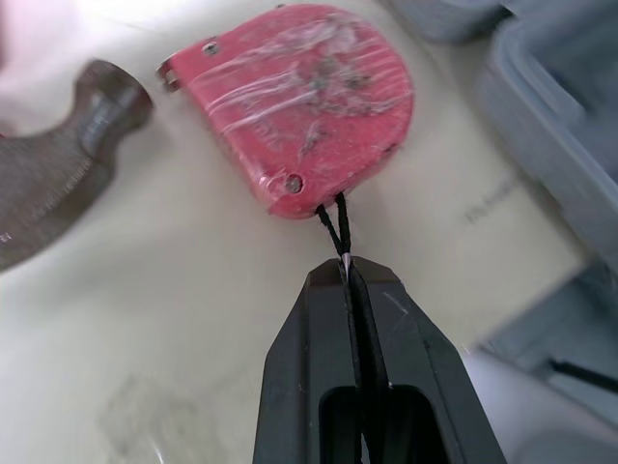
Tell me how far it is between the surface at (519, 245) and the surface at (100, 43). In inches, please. 5 in
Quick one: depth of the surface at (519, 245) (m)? 0.11 m
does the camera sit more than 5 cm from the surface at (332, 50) yep
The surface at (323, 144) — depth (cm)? 10 cm
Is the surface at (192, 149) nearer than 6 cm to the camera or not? nope
